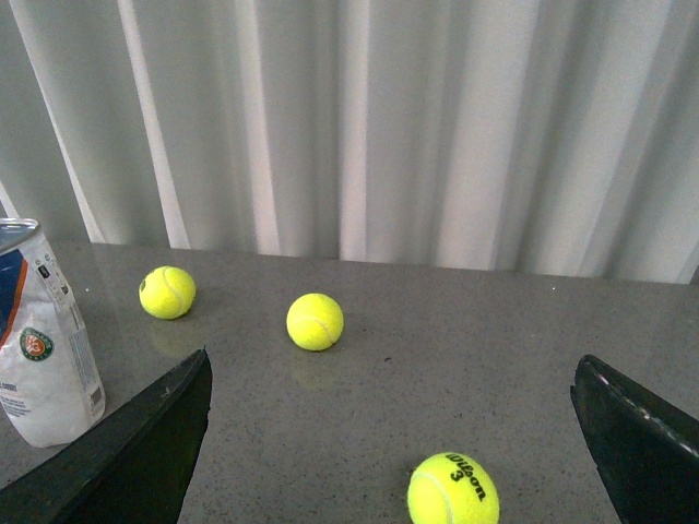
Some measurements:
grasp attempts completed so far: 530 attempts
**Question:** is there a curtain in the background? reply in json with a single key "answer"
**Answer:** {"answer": "yes"}

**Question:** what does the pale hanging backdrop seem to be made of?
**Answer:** some kind of fabric

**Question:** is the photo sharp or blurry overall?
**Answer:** mostly sharp and clear

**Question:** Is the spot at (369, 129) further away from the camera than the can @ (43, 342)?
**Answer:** yes

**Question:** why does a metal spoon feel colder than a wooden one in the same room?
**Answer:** metal conducts heat away from your hand faster than wood does.

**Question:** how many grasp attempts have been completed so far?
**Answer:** 530 attempts have been completed so far.

